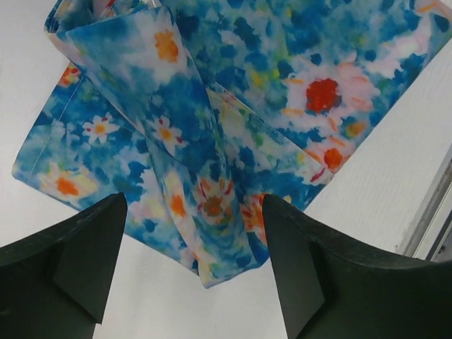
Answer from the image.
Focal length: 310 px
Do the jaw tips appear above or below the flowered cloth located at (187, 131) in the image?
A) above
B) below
B

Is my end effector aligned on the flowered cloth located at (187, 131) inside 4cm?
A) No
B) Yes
B

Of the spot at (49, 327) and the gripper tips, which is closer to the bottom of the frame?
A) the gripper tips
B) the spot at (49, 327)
B

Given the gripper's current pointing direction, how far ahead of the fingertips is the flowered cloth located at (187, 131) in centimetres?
1.7cm

